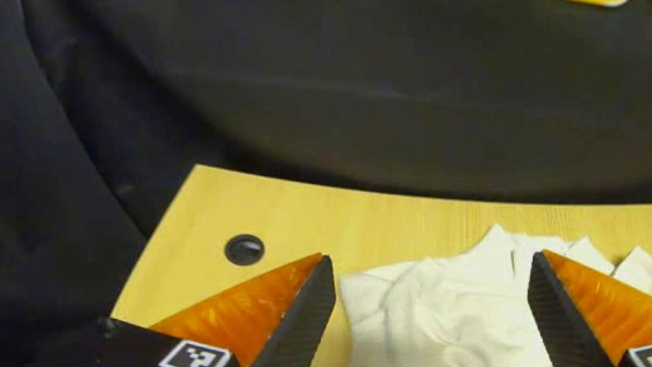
What is the depth value of pixel (x=495, y=215)? Measure in cm. No need to be exact. Answer: 48 centimeters.
Give the pixel coordinates of the counter. Answer: (x=405, y=226)
I'd like the distance from the camera to the garment at (x=443, y=337). Measure in cm. No need to be exact. Answer: 37 centimeters.
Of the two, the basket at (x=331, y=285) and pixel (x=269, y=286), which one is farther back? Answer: No basket in view.
